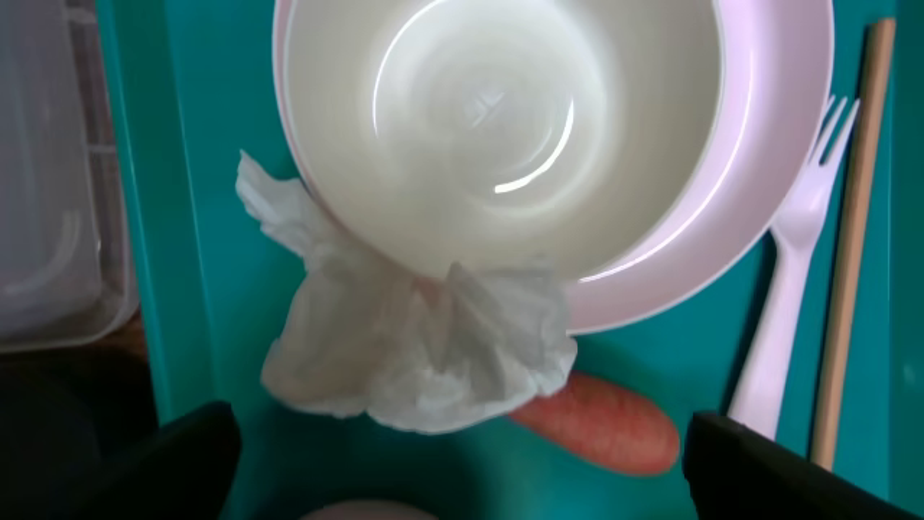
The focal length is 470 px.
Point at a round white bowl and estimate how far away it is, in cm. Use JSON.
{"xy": [498, 120], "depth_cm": 17.1}
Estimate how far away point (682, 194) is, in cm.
13.4
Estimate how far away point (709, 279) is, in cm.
16.5
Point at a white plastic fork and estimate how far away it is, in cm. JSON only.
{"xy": [797, 224], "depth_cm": 17.5}
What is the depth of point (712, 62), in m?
0.130
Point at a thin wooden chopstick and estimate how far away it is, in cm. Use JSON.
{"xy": [881, 44], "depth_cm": 17.1}
